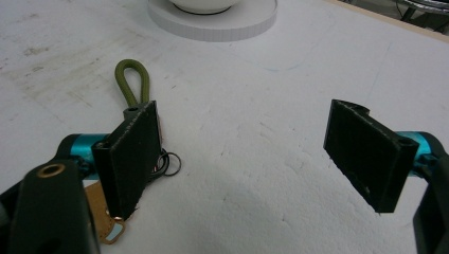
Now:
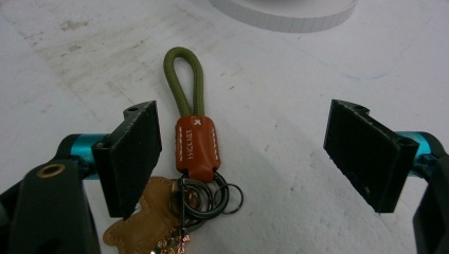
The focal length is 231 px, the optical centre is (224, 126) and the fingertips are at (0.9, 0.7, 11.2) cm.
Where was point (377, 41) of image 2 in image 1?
[293, 42]
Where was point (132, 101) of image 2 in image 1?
[91, 104]
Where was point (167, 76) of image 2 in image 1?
[119, 82]
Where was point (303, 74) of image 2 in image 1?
[232, 71]
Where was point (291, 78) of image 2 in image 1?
[223, 75]
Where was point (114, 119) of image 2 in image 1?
[75, 119]
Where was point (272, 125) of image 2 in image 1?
[207, 111]
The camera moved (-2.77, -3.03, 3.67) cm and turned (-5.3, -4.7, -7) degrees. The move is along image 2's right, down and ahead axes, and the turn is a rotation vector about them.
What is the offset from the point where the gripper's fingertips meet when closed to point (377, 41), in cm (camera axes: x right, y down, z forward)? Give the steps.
Match in image 1: (293, 42)
Lens distortion: small
Corrected for the turn = (293, 42) rotated by (5.3, 4.7, 7) degrees = (329, 25)
Parallax in x = 329 - 377 = -48 px
Pixels from centre = 329 - 224 = 105 px
Depth = (focal length · move right - pixels from centre · move ahead) / parallax = (231 · (-2.77) - 105 · 3.67) / (-48) = (-639.87 - 385.35) / (-48) = -1025.22 / (-48) = 21.4 cm
Right of the camera ≈ 14.3 cm
Down from the camera ≈ -8.0 cm
From the fingertips = (right, down, depth) - fingertips = (14.3, -8.0, 21.4) - (0.9, 0.7, 11.2) = (13.4, -8.7, 10.2) cm
If I closed now, would that point be between the fingertips? no
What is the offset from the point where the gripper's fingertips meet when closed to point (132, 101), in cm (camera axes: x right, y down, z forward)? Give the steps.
Match in image 1: (91, 104)
Lens distortion: small
Corrected for the turn = (91, 104) rotated by (5.3, 4.7, 7) degrees = (118, 69)
Parallax in y = 69 - 101 = -32 px
Pixels from centre = 69 - 126 = -57 px
Depth = (focal length · move down - pixels from centre · move ahead) / parallax = (231 · (-3.03) - (-57) · 3.67) / (-32) = (-699.93 - (-209.19)) / (-32) = -490.74 / (-32) = 15.3 cm
Right of the camera = (x - centre x) · depth / focal length = (132 - 224) · 15.3 / 231 = -6.1 cm
Down from the camera = (y - centre y) · depth / focal length = (101 - 126) · 15.3 / 231 = -1.7 cm
From the fingertips = (right, down, depth) - fingertips = (-6.1, -1.7, 15.3) - (0.9, 0.7, 11.2) = (-7.0, -2.4, 4.1) cm
If I closed now, would that point be between the fingertips? no
